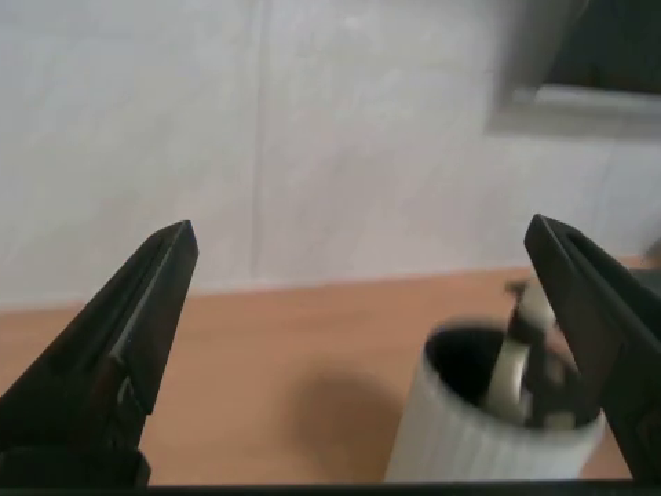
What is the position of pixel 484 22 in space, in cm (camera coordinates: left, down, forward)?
(-23.8, -35.1, 69.2)

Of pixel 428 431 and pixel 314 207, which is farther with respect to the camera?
pixel 314 207

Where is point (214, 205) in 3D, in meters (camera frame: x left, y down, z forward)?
(0.178, -0.065, 0.683)

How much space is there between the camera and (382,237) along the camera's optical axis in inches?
32.30

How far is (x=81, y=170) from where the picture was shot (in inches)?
23.38

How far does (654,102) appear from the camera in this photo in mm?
784

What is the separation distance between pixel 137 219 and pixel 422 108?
1.556 ft

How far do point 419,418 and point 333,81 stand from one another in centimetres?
49.6

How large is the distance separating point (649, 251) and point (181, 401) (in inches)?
47.12

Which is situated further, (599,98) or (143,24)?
(599,98)

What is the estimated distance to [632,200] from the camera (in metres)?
1.020

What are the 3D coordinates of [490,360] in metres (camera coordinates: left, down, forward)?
(-0.134, 0.093, 0.371)

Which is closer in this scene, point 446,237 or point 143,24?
point 143,24

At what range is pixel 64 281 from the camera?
0.658 m

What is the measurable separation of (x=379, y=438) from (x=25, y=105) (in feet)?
1.899

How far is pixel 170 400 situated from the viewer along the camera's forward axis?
504 millimetres

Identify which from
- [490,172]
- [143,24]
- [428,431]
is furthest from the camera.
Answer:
[490,172]

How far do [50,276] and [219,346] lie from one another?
28.0 centimetres

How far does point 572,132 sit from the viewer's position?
85.9 cm

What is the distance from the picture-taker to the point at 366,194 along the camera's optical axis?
76.5cm

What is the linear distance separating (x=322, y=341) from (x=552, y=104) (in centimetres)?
59.2

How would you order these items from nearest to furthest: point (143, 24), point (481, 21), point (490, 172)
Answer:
point (143, 24) < point (481, 21) < point (490, 172)

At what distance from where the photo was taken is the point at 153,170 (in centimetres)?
62.5
